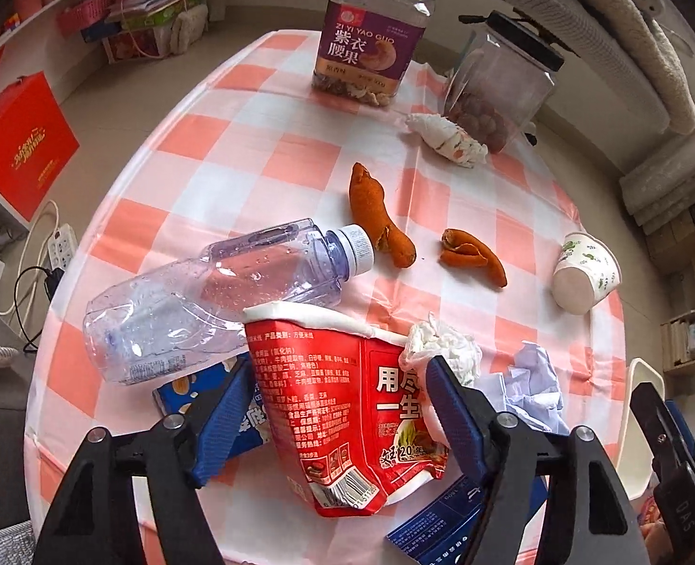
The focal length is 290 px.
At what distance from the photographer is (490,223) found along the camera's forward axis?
256mm

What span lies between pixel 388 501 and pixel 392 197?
8.57 inches

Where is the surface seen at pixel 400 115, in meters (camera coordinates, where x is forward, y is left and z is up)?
(0.281, -0.059, 0.184)

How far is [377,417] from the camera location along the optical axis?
134 millimetres

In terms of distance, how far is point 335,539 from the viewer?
0.139 metres

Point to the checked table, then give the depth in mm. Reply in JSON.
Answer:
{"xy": [262, 155], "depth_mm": 228}

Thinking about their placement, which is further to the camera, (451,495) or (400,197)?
(400,197)

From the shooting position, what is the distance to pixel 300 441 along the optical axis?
0.086 m

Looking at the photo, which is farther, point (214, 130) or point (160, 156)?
point (214, 130)

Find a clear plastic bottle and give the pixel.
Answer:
(214, 293)

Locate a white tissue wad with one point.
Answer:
(446, 350)

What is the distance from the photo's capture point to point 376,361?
0.146 metres

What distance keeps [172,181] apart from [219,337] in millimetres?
148

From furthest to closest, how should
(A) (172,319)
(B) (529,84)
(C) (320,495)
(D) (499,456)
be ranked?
(B) (529,84) → (A) (172,319) → (C) (320,495) → (D) (499,456)

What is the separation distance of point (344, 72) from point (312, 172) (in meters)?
0.129

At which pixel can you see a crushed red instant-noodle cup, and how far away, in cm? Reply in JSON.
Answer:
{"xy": [333, 416], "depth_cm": 9.9}

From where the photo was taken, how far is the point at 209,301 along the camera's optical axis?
0.146 m

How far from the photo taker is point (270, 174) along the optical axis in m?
0.223

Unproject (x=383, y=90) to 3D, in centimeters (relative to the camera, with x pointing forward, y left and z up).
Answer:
(26.0, -3.9, 20.3)

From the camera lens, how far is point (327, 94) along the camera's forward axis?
0.896 feet

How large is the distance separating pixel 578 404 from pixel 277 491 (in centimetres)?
29.2
